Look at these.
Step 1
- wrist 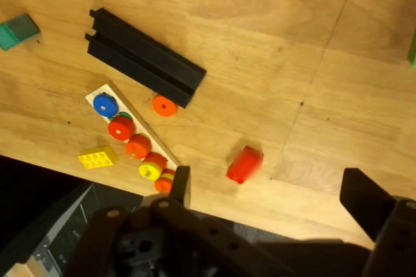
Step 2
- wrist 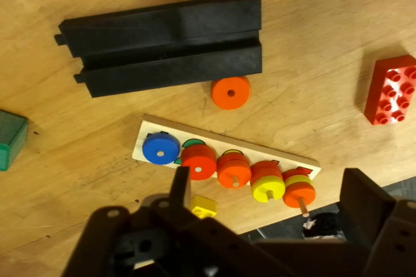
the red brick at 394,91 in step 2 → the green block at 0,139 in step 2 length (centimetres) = 35.3
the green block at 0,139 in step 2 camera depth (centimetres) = 24.5
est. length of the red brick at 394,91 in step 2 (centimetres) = 6.6
